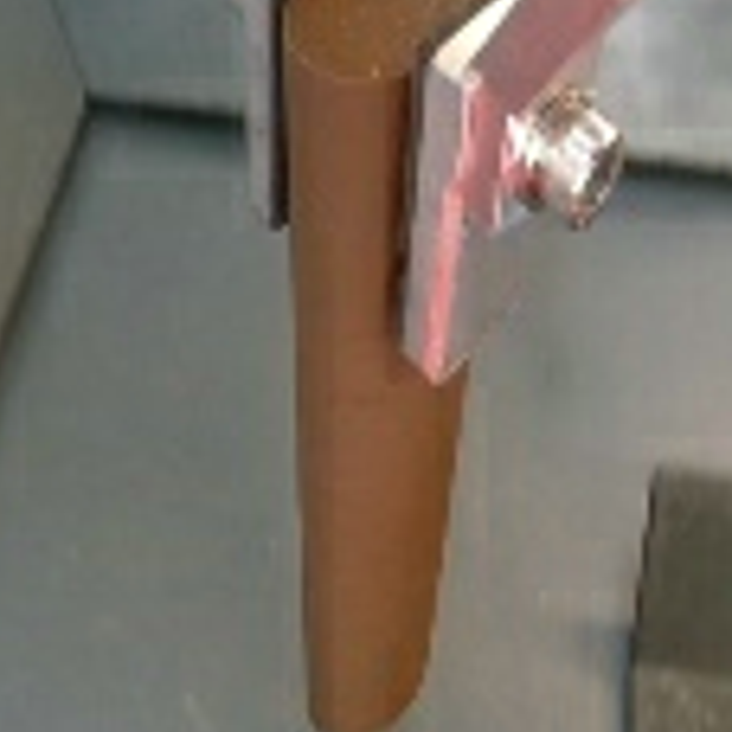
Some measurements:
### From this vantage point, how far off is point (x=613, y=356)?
The depth of point (x=613, y=356) is 0.33 m.

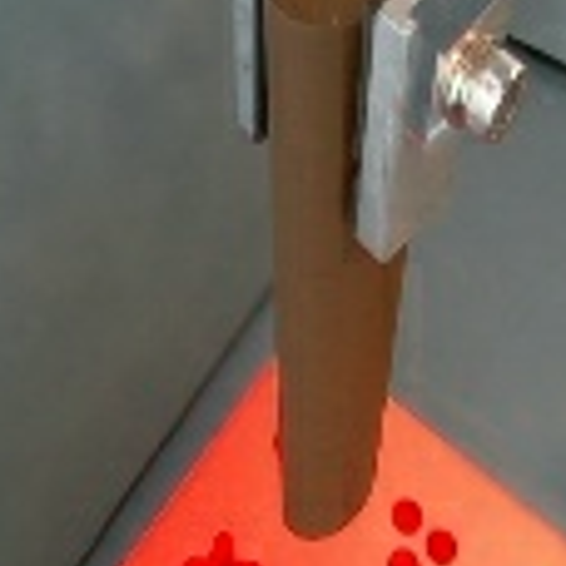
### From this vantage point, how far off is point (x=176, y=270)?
The depth of point (x=176, y=270) is 0.47 m.

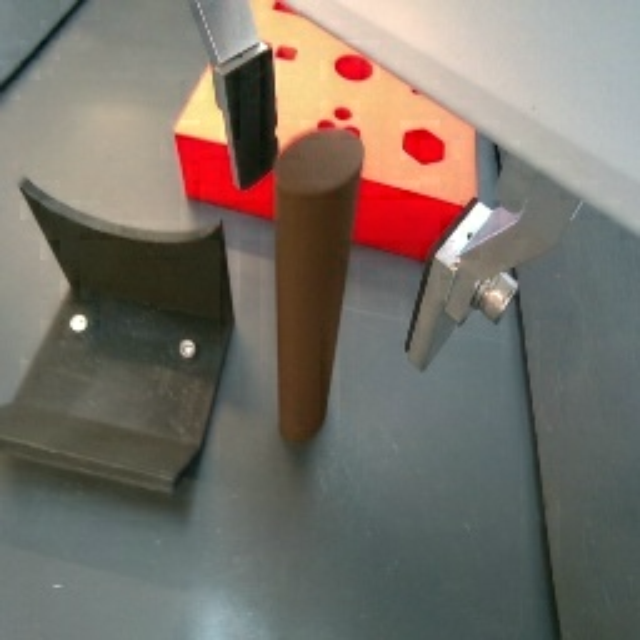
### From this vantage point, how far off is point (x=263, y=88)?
The depth of point (x=263, y=88) is 0.15 m.

